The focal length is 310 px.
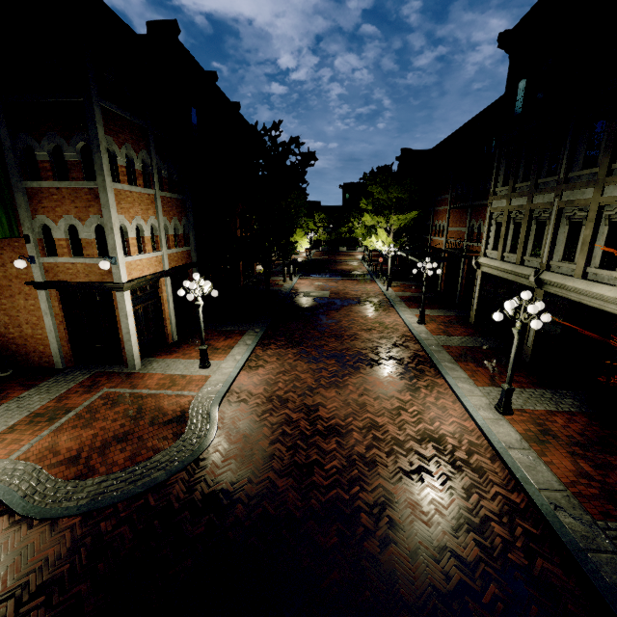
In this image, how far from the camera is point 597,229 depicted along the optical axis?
948 cm

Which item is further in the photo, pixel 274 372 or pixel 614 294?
pixel 274 372

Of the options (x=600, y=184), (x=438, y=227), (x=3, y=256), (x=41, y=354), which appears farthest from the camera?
(x=438, y=227)

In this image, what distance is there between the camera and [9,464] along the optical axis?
23.7 feet

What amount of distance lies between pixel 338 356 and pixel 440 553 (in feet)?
27.4

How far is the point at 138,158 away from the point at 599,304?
16381mm

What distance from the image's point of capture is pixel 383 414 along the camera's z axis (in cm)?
938

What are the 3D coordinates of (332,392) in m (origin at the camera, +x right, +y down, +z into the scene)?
(0.81, 2.88, 10.53)

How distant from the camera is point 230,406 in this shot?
9.75m

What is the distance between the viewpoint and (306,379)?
11438 mm

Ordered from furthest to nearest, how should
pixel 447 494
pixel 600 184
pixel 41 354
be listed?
1. pixel 41 354
2. pixel 600 184
3. pixel 447 494

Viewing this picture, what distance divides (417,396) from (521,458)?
3.30 meters

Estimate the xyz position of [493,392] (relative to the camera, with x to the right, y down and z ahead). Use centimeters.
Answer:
(616, 281, 1029)

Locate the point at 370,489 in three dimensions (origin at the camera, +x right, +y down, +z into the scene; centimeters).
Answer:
(136, 394, 673)

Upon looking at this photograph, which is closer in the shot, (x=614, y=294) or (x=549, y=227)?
(x=614, y=294)

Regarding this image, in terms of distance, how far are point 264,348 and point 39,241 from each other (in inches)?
362

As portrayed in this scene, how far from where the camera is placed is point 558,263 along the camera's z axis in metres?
11.0

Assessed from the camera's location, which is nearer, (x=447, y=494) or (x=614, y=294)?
(x=447, y=494)

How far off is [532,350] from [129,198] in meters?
16.6

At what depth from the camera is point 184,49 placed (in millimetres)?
15695

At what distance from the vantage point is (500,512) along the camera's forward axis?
6.20m

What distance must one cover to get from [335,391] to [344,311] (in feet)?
32.6

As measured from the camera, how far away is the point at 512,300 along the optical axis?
8750mm
